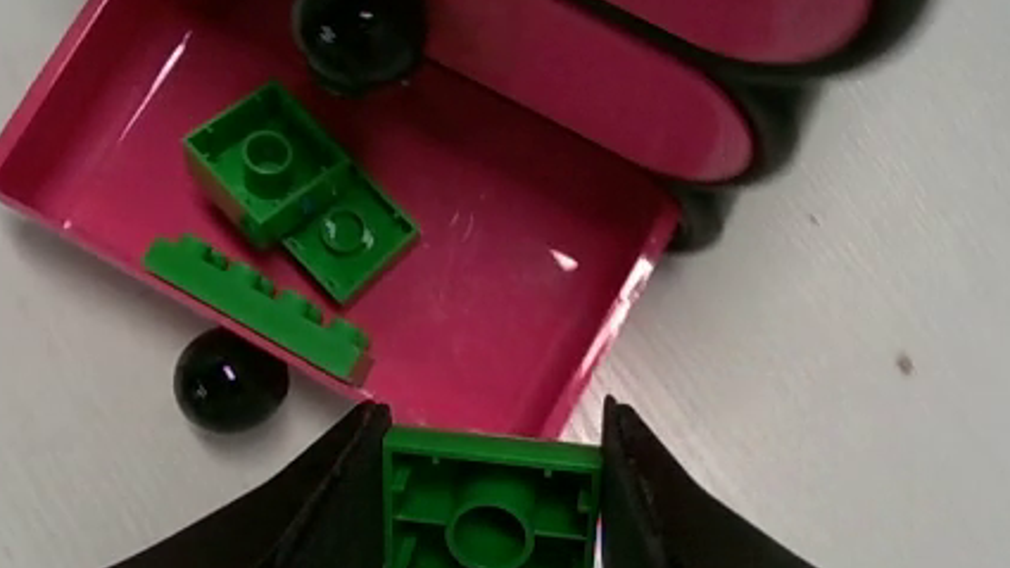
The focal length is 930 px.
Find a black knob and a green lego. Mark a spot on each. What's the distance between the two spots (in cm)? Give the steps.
Black knob: at (357, 17), depth ≈ 19.8 cm
Green lego: at (490, 512), depth ≈ 14.2 cm
Gap across the image ≈ 9.9 cm
Depth gap = 19.8 − 14.2 = 5.6 cm
Total distance = √(gap across the image² + depth gap²) = √(9.9² + 5.6²) = 11.4 cm
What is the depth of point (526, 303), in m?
0.281
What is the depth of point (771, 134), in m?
0.193
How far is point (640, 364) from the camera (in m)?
0.292
